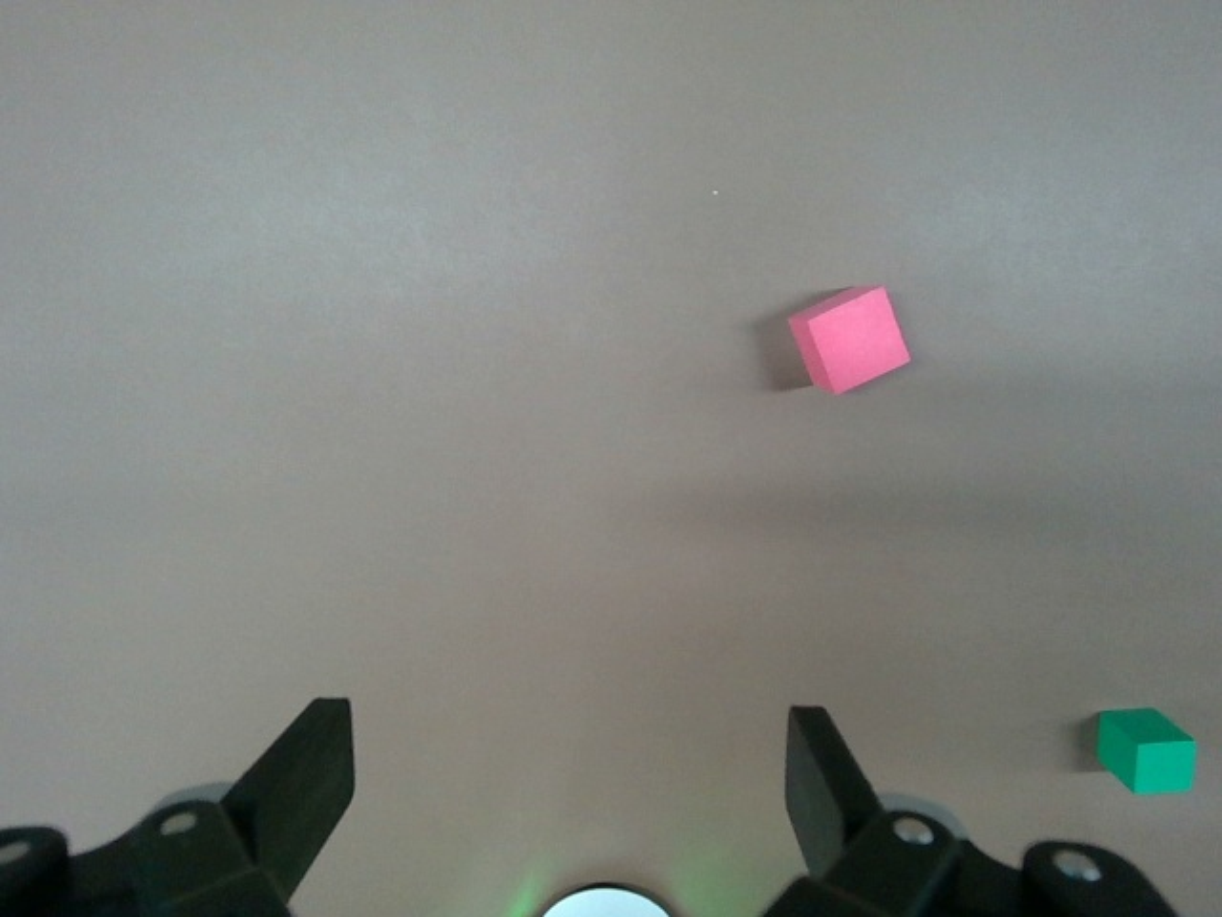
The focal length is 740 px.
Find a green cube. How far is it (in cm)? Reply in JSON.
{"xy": [1146, 749], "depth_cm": 62.9}
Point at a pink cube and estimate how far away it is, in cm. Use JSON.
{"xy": [850, 339], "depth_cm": 53.2}
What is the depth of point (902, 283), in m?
0.58
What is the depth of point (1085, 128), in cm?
55.4
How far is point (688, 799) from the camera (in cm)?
69.0
